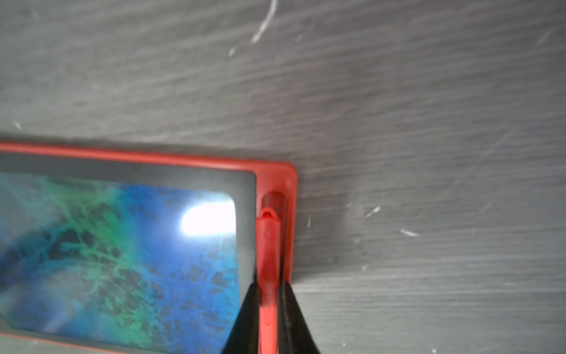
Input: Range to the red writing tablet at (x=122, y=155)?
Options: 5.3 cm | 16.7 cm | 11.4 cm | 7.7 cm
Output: 7.7 cm
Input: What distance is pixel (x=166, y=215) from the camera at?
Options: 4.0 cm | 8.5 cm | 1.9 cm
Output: 8.5 cm
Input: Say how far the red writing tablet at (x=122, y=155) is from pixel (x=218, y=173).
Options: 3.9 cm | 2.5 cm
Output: 3.9 cm
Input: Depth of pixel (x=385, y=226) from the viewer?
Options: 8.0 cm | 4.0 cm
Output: 8.0 cm
